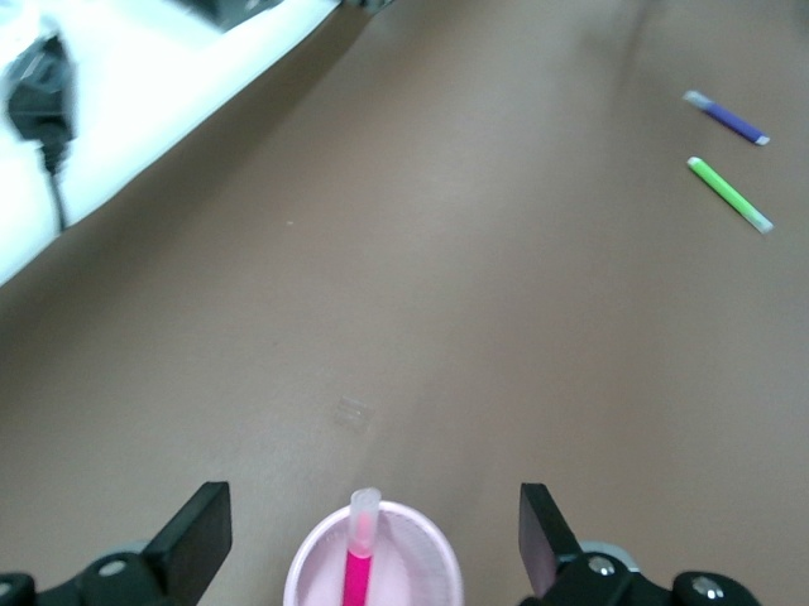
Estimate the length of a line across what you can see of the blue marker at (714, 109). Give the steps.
True span ≈ 14.0 cm
Endpoints: (686, 92), (766, 143)
Apparent span = √((766 - 686)² + (143 - 92)²) = 95 px
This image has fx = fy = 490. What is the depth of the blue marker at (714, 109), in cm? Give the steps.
Distance = focal length × true span / apparent span = 490 × 14.0 / 95 = 72.2 cm
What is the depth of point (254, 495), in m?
0.34
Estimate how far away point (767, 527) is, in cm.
40.6
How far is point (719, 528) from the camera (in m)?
0.40
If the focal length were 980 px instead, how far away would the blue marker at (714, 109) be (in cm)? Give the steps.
Distance = focal length × true span / apparent span = 980 × 14.0 / 95 = 144.4 cm
